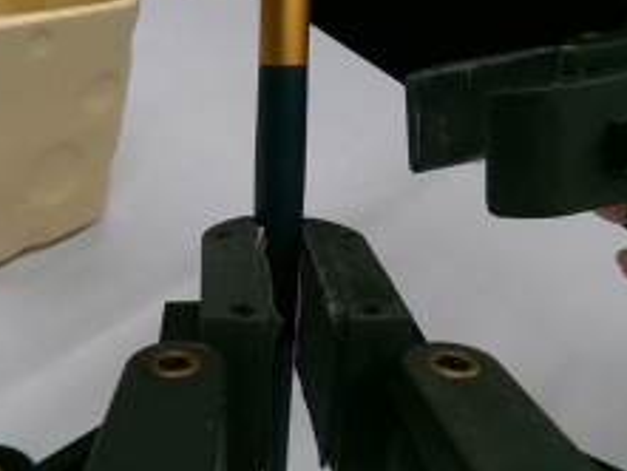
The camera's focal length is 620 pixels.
What is the depth value of the brush at (285,146)? Reply in plain English.
=> Roughly 102 mm from the viewpoint.
Let me know whether the spot at (29,160) is farther from the camera than 400 mm.
=> No
Tell me how far into the scene the spot at (378,344) sits, measured from the camera. Reply in plain English.
=> Approximately 82 mm.
Determine whether the spot at (157,151) or the spot at (341,375) is closer to the camera. Reply in plain English.
=> The closer one is the spot at (341,375).
What's the distance from my viewpoint to the spot at (475,449)? Reply in plain English.
=> About 61 mm from the camera.
Range to the spot at (35,75)? Reply in plain English.
=> 193 mm.
Measure how far the brush at (285,146) and the spot at (29,160) are from each other. Reply in plain English.
=> About 148 mm, straight-line.
